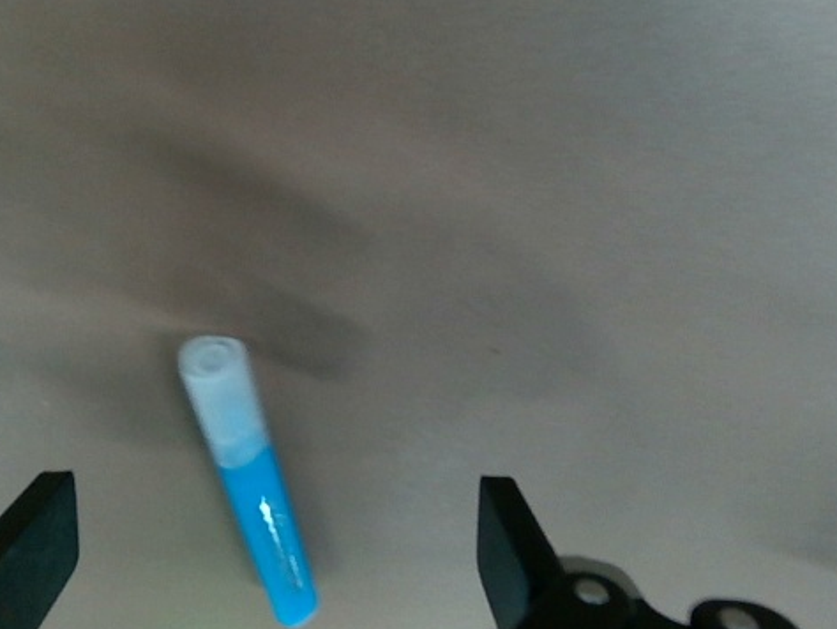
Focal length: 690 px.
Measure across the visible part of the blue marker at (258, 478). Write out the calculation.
Actual size ≈ 1.5 cm
Opposite edges: (226, 488), (279, 472)
Size in the image = √((279 − 226)² + (488 − 472)²) = 55 px
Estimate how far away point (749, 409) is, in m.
0.197
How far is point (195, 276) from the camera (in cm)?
15.5
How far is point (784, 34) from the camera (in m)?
0.129
